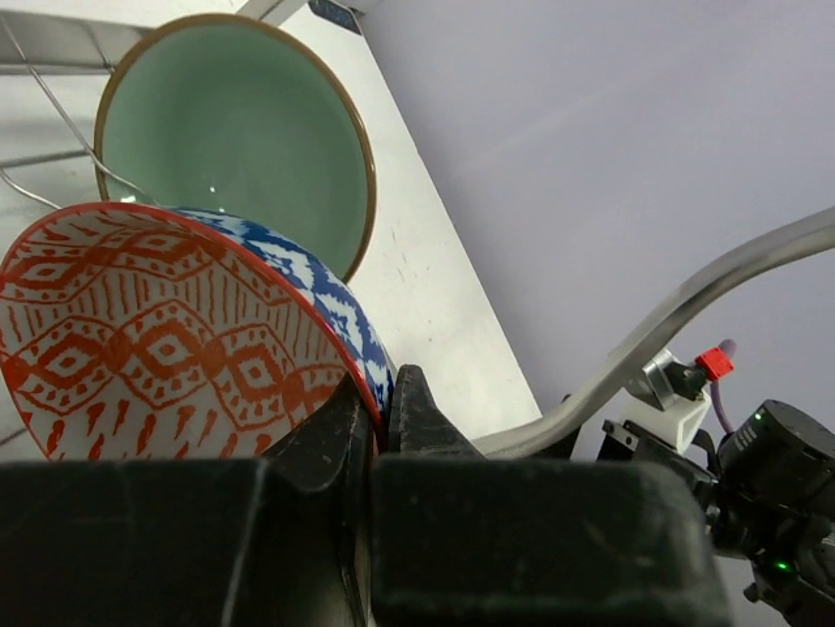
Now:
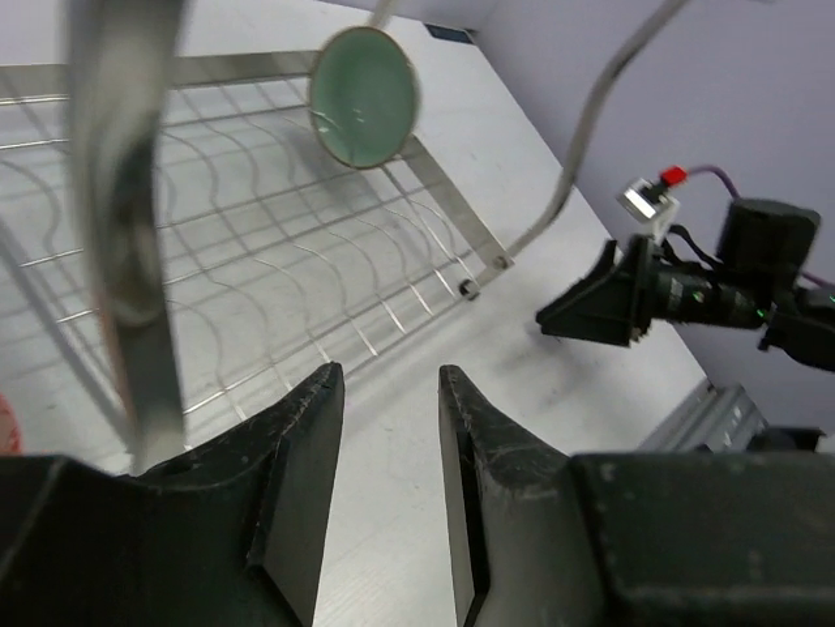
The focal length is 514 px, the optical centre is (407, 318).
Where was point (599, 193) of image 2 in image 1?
[491, 268]
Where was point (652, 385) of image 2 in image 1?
hidden
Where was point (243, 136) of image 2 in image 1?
out of view
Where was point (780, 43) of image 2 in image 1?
[722, 158]
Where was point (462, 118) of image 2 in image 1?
hidden
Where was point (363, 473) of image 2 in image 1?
out of view
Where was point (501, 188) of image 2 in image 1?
[399, 274]
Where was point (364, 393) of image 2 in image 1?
out of view
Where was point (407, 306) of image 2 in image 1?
hidden
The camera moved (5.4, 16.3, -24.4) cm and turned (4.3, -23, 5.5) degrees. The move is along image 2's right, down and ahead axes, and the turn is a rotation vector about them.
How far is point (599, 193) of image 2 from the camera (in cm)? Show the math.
Match in image 1: (491, 268)
Lens distortion: small
With the camera's turn undone = (491, 268) rotated by (-4.3, 23, -5.5) degrees = (726, 282)
Parallax in x = 726 - 599 = 127 px
Pixels from centre = 726 - 407 = 319 px
Depth = (focal length * move right - pixels from centre * move ahead) / parallax = (514 * 5.4 - 319 * (-24.4)) / 127 = (2775.6 - (-7783.6)) / 127 = 10559.2 / 127 = 83.1 cm
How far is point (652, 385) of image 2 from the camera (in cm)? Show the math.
Match in image 1: hidden, so can't triangulate
Estimated depth: about 67.1 cm
